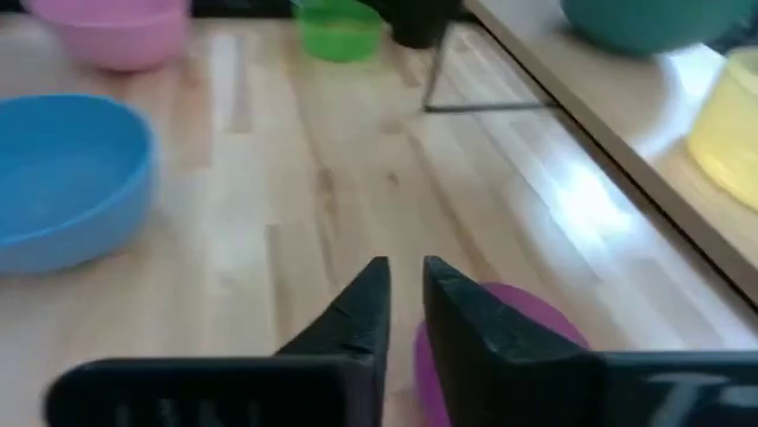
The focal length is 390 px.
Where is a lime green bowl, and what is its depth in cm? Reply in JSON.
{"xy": [338, 23], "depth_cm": 58.8}
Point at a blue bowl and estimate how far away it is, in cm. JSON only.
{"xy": [77, 154], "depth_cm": 32.1}
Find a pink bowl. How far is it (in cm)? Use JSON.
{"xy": [124, 34], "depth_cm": 39.6}
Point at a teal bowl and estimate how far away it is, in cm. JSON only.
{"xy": [635, 27], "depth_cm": 26.5}
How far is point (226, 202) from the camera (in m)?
0.344
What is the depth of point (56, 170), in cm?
31.6
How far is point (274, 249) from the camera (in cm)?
31.7
